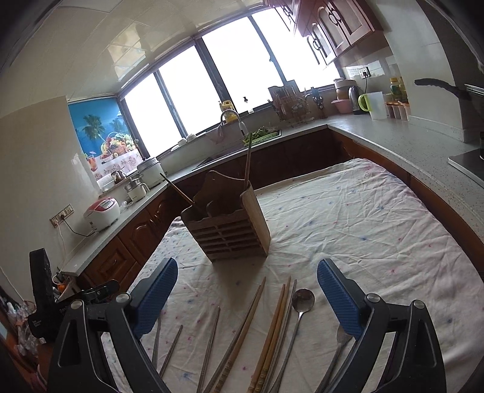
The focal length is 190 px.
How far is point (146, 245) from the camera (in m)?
1.221
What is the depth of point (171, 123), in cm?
204.4
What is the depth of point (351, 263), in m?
0.261
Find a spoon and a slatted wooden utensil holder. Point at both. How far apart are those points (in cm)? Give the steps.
Spoon: at (303, 299), depth ~ 23.7 cm
Slatted wooden utensil holder: at (234, 229), depth ~ 35.3 cm
Gap across the image ~ 13.8 cm
Depth gap = 35.3 - 23.7 = 11.6 cm
Straight-line distance = sqrt(gap across the image**2 + depth gap**2) = sqrt(13.8**2 + 11.6**2) = 18.0 cm
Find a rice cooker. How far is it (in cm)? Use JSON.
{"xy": [103, 212], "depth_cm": 107.5}
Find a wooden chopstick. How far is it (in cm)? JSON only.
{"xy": [268, 340], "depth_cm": 20.7}
